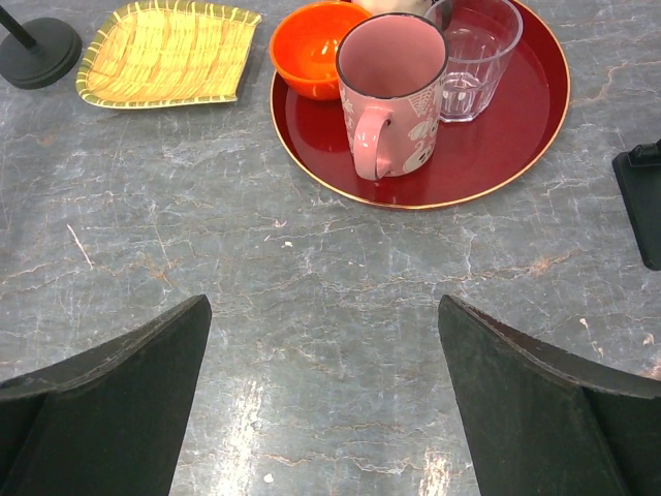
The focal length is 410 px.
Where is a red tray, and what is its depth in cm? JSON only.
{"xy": [480, 155], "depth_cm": 39.7}
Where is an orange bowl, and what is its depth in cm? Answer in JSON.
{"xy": [306, 40], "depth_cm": 43.3}
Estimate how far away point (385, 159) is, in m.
0.366
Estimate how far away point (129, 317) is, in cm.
39.3
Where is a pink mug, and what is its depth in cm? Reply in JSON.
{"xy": [390, 61], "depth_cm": 34.9}
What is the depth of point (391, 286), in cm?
36.6
